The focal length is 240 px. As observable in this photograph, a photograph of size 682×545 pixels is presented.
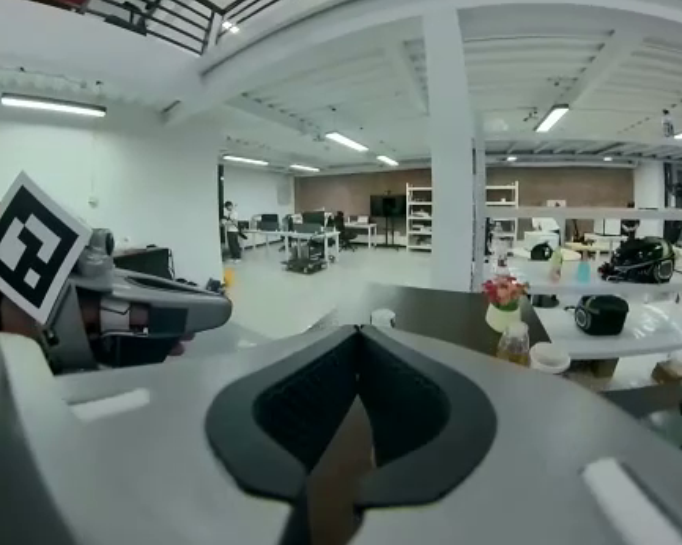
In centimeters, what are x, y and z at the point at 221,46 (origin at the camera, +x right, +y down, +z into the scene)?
(-114.4, -191.9, 139.8)

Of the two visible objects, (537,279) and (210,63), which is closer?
(537,279)

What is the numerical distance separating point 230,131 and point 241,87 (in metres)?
2.426

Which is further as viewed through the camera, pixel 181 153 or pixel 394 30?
pixel 181 153

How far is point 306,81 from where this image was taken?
2.003 meters

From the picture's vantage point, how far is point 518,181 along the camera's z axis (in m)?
4.214

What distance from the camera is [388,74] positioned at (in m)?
1.824

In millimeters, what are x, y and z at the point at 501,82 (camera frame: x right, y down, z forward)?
(1704, -1926, 1642)

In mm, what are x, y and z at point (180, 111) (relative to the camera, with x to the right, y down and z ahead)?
(-2085, -1884, 2232)

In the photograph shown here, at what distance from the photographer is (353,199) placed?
225.17 inches

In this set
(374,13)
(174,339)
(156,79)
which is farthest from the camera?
(156,79)

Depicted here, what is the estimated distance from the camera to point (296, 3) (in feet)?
3.220

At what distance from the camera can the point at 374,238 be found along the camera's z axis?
6.220 m

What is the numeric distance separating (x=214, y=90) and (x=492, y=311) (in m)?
2.670

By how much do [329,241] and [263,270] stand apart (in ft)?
5.448

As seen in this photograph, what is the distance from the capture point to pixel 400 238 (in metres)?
6.008

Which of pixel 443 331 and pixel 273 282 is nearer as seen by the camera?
pixel 443 331

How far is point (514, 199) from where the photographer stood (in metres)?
4.421

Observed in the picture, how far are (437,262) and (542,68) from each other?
2276mm

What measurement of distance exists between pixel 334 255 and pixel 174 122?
13.383 ft

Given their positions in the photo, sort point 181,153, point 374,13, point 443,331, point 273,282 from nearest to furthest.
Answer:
point 443,331 → point 374,13 → point 181,153 → point 273,282

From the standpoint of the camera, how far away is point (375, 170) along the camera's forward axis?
5.188 meters

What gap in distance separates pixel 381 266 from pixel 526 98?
12.663 feet
